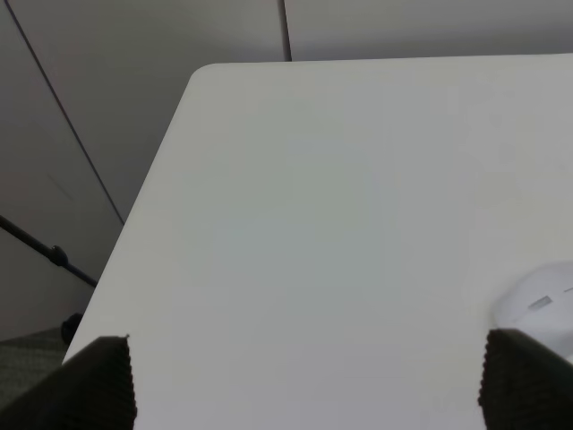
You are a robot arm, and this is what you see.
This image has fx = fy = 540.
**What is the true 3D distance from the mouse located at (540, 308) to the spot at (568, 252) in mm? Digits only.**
63

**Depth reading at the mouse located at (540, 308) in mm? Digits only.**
403

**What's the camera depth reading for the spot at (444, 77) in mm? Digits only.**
594

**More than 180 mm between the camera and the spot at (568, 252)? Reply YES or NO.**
YES

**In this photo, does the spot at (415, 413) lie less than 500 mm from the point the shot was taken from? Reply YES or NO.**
YES

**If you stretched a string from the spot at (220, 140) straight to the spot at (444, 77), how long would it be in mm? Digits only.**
252

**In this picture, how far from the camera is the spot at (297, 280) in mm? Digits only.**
440

